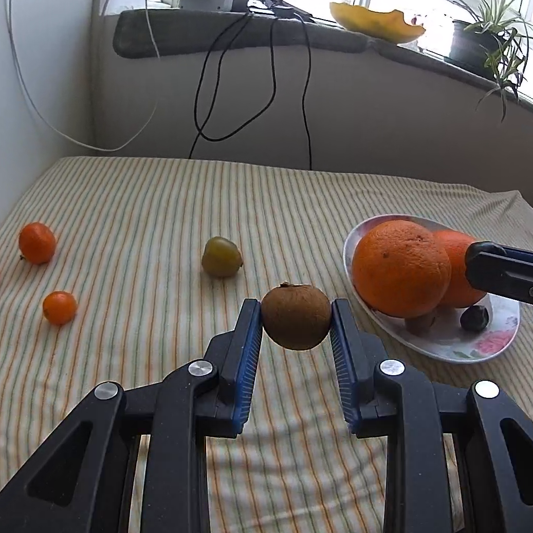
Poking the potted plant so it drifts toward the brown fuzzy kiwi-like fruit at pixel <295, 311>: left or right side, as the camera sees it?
right
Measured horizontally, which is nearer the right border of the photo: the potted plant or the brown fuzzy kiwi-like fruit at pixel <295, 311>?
the potted plant
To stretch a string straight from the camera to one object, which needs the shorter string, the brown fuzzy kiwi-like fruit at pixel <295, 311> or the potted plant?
the brown fuzzy kiwi-like fruit
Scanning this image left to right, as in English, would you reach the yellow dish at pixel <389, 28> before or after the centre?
after
